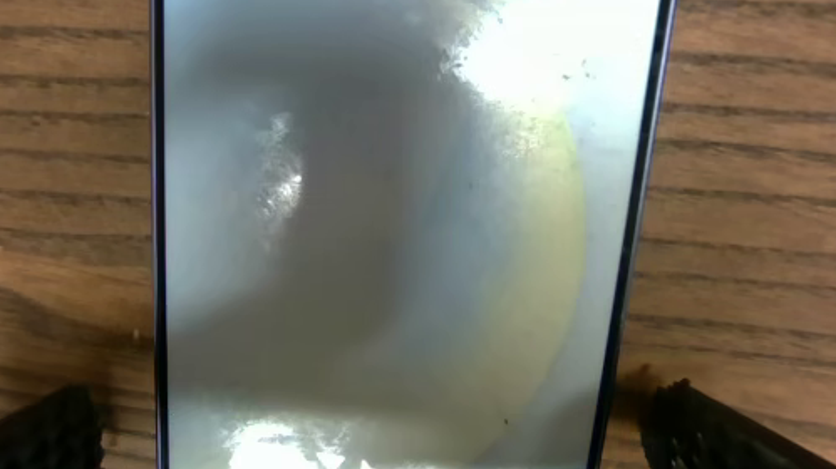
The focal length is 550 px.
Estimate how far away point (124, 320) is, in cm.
9.7
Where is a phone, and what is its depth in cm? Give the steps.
Position in the image: (407, 66)
Edges: (154, 224), (637, 224)
Apparent size = 637 − 154 = 483 px
Actual size ≈ 8.3 cm
Distance from the camera = focal length × actual size ÷ apparent size = 550 × 8.3 ÷ 483 = 9.5 cm
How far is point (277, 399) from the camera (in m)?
0.100
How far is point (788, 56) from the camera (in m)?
0.087
